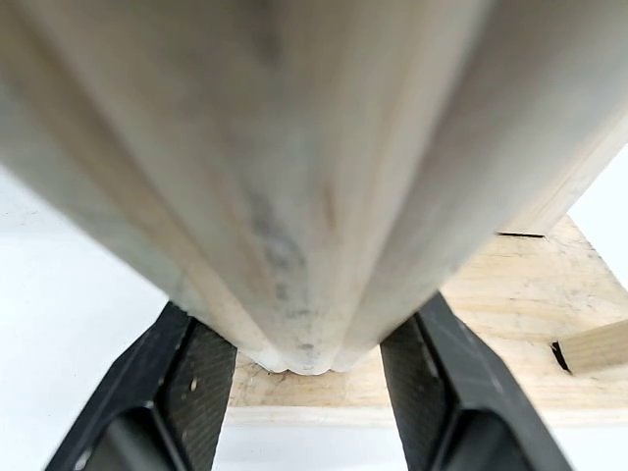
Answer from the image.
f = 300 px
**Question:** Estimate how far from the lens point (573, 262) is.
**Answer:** It's roughly 0.177 metres from the lens.

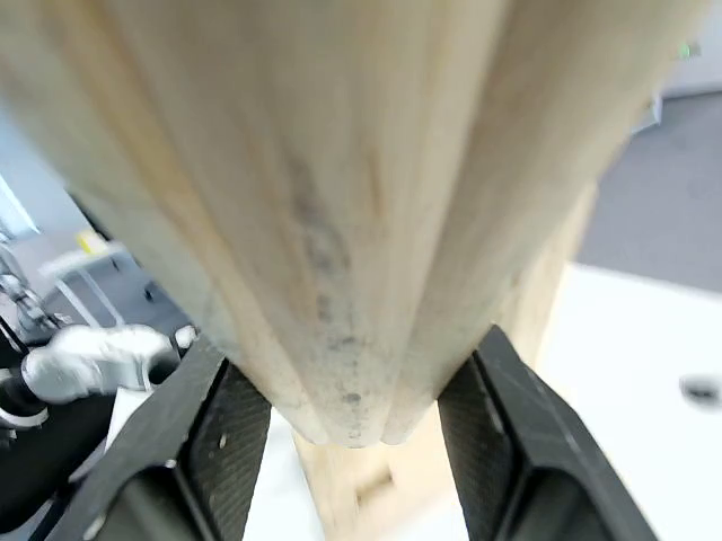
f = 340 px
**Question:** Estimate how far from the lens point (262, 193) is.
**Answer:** It's roughly 0.039 metres from the lens.

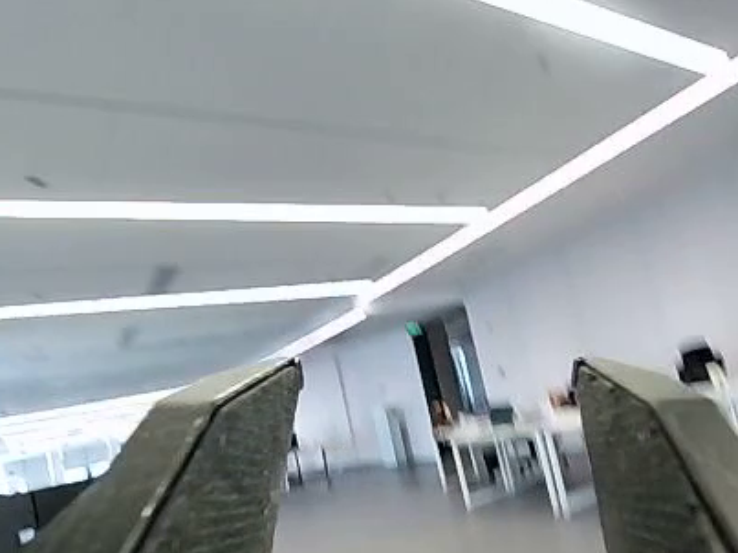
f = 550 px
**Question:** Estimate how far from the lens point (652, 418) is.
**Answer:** It's roughly 0.062 metres from the lens.

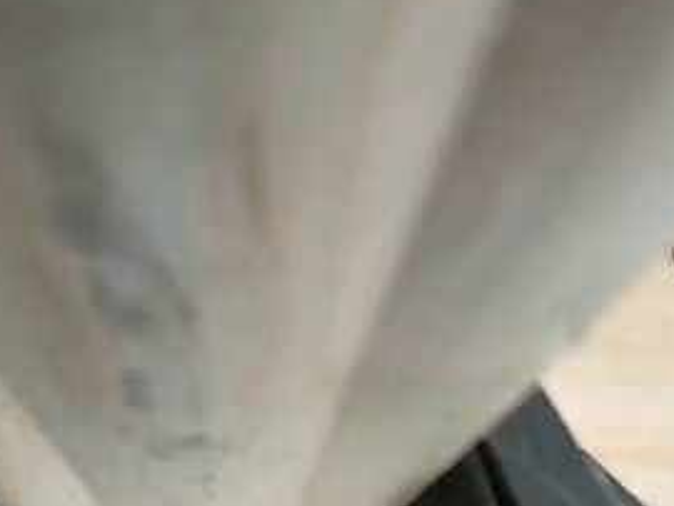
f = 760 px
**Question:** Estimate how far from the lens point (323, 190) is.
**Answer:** It's roughly 0.046 metres from the lens.

